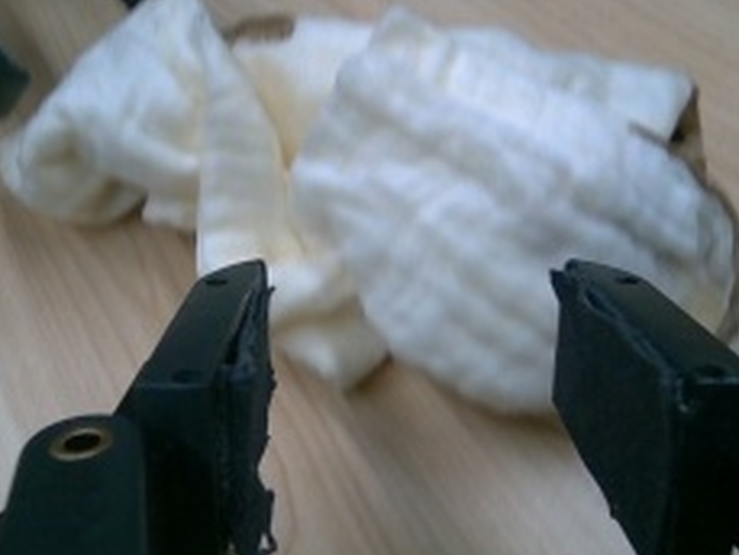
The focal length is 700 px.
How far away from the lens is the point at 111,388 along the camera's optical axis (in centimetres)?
15.7

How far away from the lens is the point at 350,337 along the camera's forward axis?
151mm

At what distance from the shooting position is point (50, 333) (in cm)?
16.6

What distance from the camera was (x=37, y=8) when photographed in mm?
238

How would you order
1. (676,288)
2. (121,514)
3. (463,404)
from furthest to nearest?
(463,404), (676,288), (121,514)

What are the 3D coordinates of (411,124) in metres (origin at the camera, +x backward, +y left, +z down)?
(-0.140, -0.008, -0.031)

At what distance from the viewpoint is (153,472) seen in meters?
0.068

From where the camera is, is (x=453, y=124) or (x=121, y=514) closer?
(x=121, y=514)

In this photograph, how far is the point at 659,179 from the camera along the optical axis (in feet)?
0.424

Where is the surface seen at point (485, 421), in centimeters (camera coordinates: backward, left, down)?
(-14.9, -2.4, 3.0)

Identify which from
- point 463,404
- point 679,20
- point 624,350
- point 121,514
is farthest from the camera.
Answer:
point 679,20

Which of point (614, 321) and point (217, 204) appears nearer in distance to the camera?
point (614, 321)

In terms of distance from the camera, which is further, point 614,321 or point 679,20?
point 679,20

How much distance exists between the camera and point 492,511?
13.8 centimetres

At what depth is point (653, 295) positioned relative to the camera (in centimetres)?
8.9

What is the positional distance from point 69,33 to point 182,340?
0.194 meters

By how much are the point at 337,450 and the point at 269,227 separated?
0.159 ft

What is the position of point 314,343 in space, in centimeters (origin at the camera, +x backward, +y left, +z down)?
(-14.9, 1.2, 1.4)

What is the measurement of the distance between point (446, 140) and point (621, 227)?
0.037 meters

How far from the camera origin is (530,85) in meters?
0.139

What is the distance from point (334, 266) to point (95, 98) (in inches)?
2.46

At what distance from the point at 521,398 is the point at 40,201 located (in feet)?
0.389

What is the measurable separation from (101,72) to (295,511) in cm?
10.2
